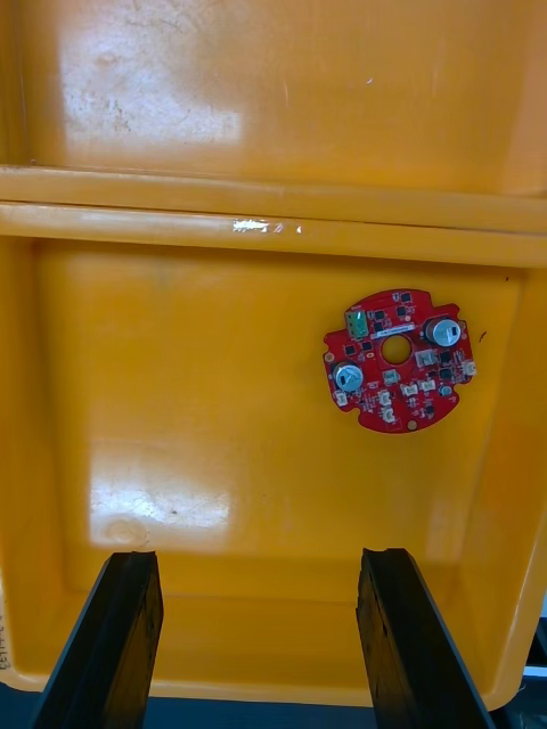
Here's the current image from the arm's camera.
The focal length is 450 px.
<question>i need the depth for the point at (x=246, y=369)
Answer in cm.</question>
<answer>Looks like 29.1 cm.</answer>
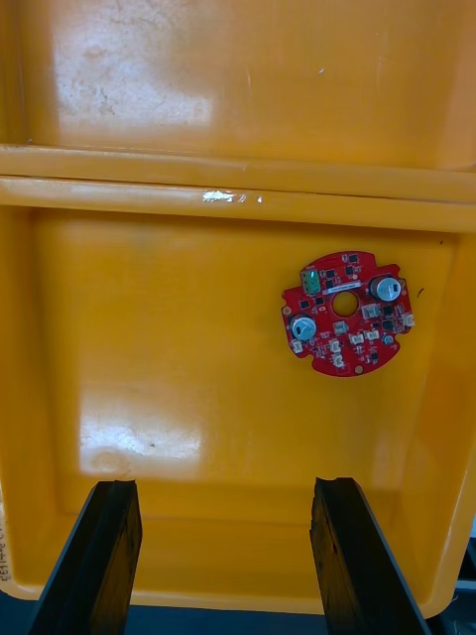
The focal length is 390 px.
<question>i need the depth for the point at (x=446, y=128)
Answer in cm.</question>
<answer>Looks like 25.3 cm.</answer>
